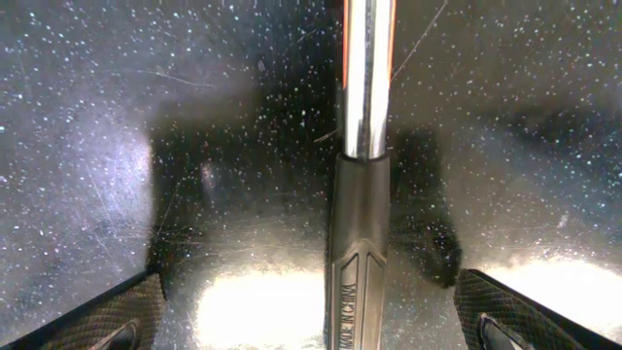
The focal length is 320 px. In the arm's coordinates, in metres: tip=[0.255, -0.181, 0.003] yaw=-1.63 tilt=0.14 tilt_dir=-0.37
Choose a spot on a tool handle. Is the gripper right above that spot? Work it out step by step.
Tool handle: pixel (355, 254)
Going straight down, the gripper lands at: (310, 275)
Gap right in the picture ≈ 0.011 m
Gap up in the picture ≈ 0.015 m
Picture right, in the arm's axes = (cos(yaw), sin(yaw)) = (cos(-1.63), sin(-1.63)) = (-0.059, -0.998)
Picture up, in the arm's axes = (-sin(yaw), cos(yaw)) = (0.998, -0.059)
Move = gap right · picture right + gap up · picture up = 0.011 · (-0.059, -0.998) + 0.015 · (0.998, -0.059) = (0.014, -0.012) m
Target = tip + move = (0.255, -0.181) + (0.014, -0.012) = (0.269, -0.193) m
Distance to move = √(0.014² + (-0.012)²) = 0.018 m
Lined up (within 0.02 m)? 0.018 < 0.02, so yes
